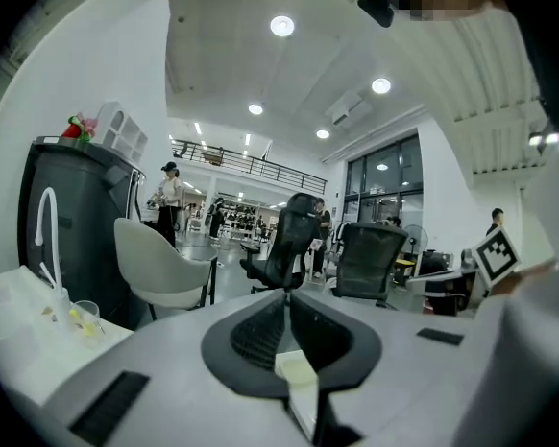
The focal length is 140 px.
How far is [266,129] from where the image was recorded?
225.47 inches

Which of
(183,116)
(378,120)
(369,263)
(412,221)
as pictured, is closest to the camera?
(369,263)

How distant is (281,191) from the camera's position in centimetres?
628.9

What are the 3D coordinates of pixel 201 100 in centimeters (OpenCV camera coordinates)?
(-320.3, -492.2, 433.6)

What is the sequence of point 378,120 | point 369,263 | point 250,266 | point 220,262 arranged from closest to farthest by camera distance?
point 369,263
point 250,266
point 220,262
point 378,120

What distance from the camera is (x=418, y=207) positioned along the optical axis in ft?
10.321

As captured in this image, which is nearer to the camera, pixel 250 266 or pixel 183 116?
pixel 250 266

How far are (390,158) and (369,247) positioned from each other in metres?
5.319

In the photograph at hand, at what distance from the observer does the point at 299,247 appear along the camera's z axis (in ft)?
4.139

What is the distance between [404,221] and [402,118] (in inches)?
132.14

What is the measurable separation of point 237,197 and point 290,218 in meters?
5.479

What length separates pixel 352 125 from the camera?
483.1 cm

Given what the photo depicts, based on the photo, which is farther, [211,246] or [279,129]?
[279,129]

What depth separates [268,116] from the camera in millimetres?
5343

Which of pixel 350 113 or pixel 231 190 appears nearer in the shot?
pixel 350 113

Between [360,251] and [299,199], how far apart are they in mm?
640

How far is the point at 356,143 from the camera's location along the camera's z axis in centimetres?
503.4

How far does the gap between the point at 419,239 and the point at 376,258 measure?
3.298 meters

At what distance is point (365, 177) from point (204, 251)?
616.4 cm

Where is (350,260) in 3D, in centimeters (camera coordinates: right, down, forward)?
(54.8, 29.2, 104.0)

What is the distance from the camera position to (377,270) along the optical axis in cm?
100.5

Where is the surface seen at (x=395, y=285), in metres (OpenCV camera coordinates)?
(2.637, 1.450, 2.627)

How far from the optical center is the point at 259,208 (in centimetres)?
636.3
